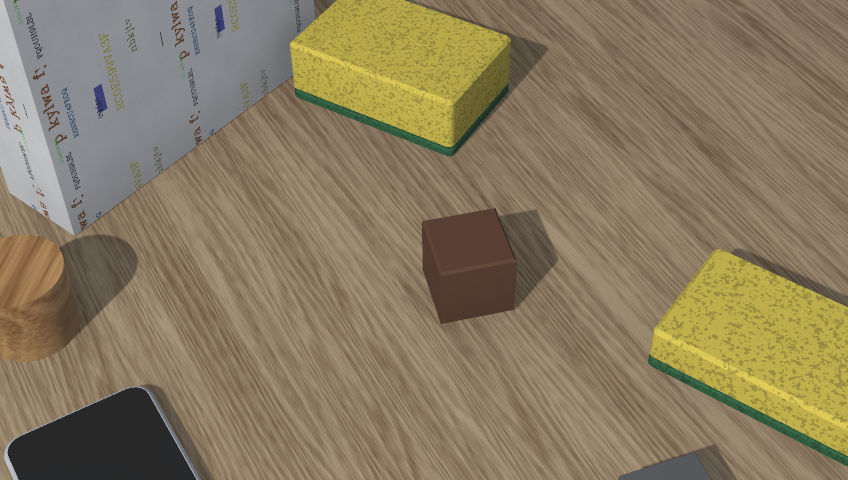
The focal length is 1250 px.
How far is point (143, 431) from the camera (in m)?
0.577
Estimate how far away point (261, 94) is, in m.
0.752
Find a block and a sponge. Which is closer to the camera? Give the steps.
Block: pixel (468, 265), depth ≈ 60.6 cm
Sponge: pixel (402, 70), depth ≈ 70.7 cm
Comparison: 60.6 < 70.7
Closer to the camera: block
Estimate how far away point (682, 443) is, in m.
0.579
